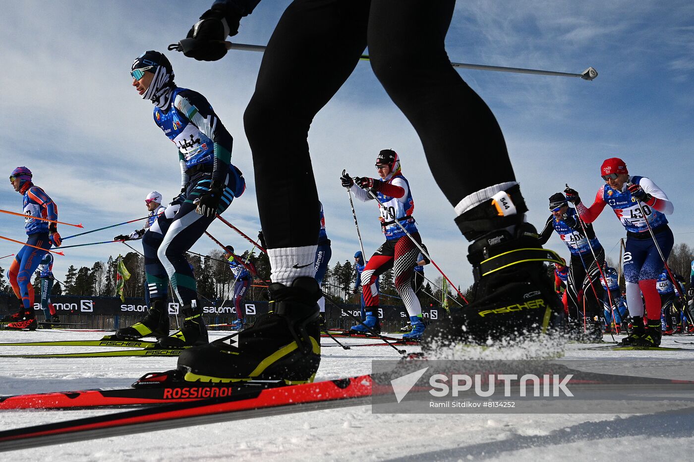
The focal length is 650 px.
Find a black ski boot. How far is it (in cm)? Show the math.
Location: (502, 280)
Edges: (491, 339), (518, 186)
Size in the image = √((518 − 491)² + (339 − 186)²) = 155 px
True size ≈ 23.1 cm
Depth = focal length × true size / size in the image = 650 × 23.1 / 155 = 96.9 cm
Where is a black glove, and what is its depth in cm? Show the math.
Location: (209, 36)
Edges: (186, 55), (239, 16)
Size in the image = √((239 − 186)² + (55 − 16)²) = 66 px
True size ≈ 14.1 cm
Depth = focal length × true size / size in the image = 650 × 14.1 / 66 = 138.9 cm
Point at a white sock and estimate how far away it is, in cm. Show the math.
Location: (481, 196)
Edges: (455, 209), (516, 181)
Size in the image = √((516 − 455)² + (209 − 181)²) = 67 px
True size ≈ 10.6 cm
Depth = focal length × true size / size in the image = 650 × 10.6 / 67 = 102.8 cm
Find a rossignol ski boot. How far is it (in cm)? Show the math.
Location: (265, 342)
Edges: (189, 381), (317, 316)
Size in the image = √((317 − 189)² + (381 − 316)²) = 144 px
True size ≈ 27.4 cm
Depth = focal length × true size / size in the image = 650 × 27.4 / 144 = 123.7 cm
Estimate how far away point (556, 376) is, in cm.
93.6
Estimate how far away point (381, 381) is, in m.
0.92
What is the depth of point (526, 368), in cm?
92.5
